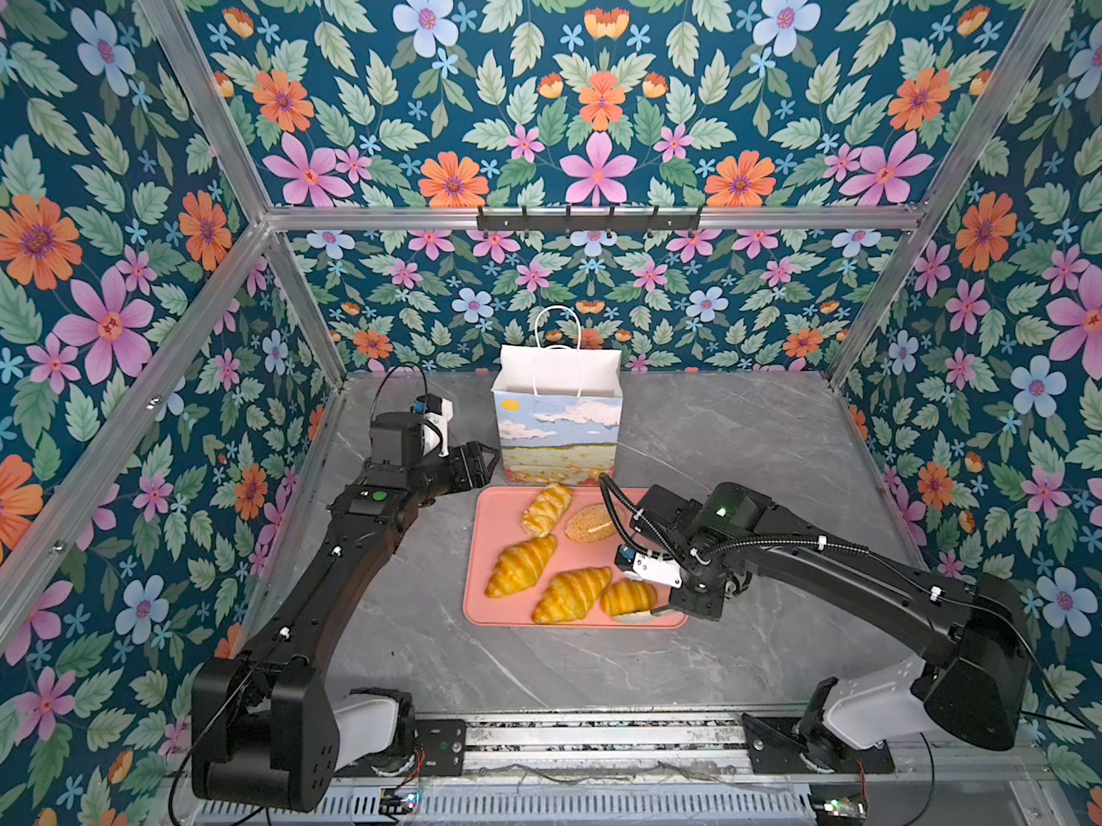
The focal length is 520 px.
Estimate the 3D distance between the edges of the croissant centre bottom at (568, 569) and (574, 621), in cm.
8.3
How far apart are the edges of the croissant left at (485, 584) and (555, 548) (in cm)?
13.6
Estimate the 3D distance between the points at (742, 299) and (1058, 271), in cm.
49.8
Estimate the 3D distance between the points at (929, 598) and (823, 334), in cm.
86.6
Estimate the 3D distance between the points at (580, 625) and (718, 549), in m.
0.404
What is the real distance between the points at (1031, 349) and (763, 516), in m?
0.569
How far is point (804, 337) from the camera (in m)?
1.185
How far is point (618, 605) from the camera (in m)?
0.850
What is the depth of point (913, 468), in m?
1.020
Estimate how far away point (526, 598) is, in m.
0.893
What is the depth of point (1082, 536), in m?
0.693
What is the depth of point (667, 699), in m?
0.804
